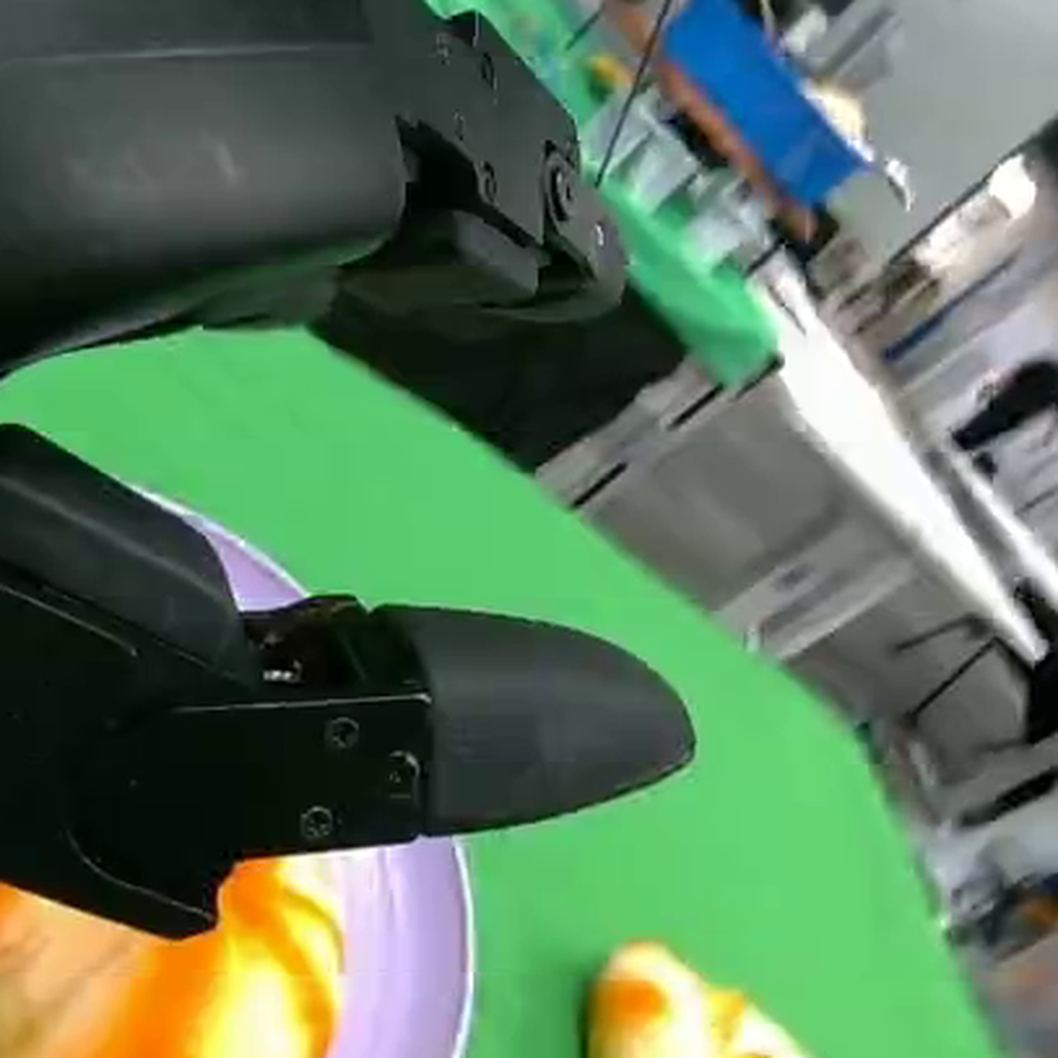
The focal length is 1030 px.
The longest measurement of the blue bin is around 9.3 in.
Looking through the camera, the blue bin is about 39.7 in away.
